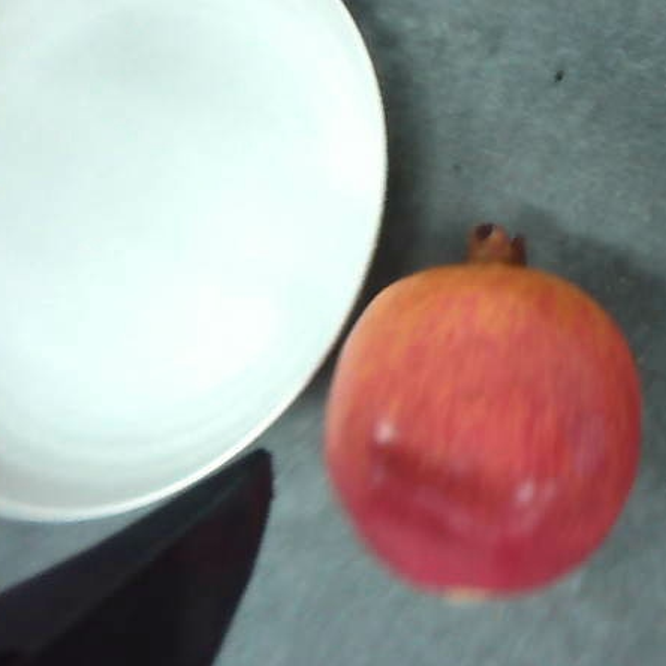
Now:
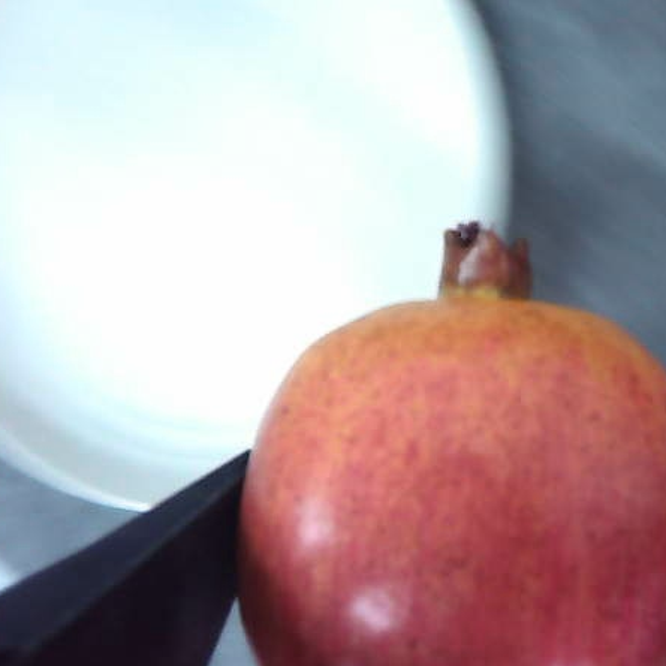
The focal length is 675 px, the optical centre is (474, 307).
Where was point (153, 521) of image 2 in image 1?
on the gripper
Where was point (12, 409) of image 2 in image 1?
out of view
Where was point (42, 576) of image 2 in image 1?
on the gripper
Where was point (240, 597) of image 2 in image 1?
on the gripper
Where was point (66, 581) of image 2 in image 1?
on the gripper
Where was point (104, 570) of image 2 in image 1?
on the gripper
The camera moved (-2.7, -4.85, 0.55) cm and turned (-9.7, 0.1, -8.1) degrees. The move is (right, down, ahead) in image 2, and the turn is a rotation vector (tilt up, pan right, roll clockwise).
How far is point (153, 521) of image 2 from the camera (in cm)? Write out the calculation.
Match in image 1: it moves with the camera, so can't triangulate
Depth ~ 9.6 cm
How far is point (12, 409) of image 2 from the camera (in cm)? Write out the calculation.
Match in image 1: out of view, so can't triangulate
Depth ~ 21.5 cm
